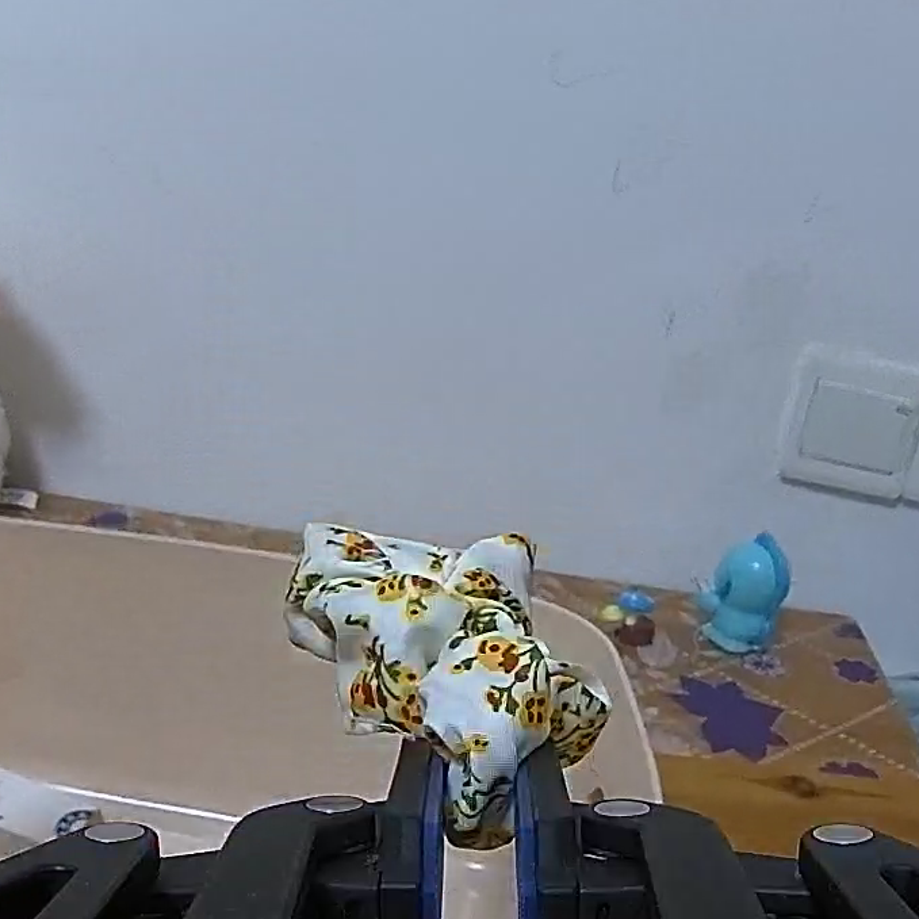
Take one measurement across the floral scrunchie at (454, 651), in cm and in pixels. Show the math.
Actual size ≈ 3.1 cm
Edges: (349, 723), (531, 599)
Size in the image = √((531 − 349)² + (723 − 599)²) = 220 px
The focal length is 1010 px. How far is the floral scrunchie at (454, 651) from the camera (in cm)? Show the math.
Depth = focal length × actual size / size in the image = 1010 × 3.1 / 220 = 14.2 cm
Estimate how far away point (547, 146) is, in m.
0.574
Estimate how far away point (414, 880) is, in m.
0.092
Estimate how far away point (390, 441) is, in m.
0.649
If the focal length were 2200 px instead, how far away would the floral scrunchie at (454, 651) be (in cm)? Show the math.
Depth = focal length × actual size / size in the image = 2200 × 3.1 / 220 = 31.0 cm
